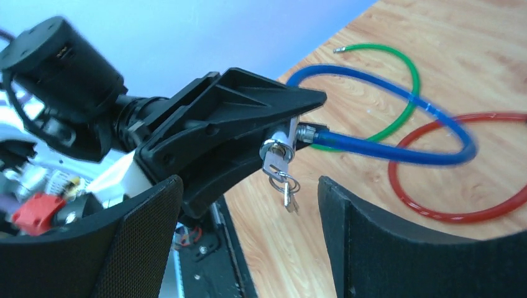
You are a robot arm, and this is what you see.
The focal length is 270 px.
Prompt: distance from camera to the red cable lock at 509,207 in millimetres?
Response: 336

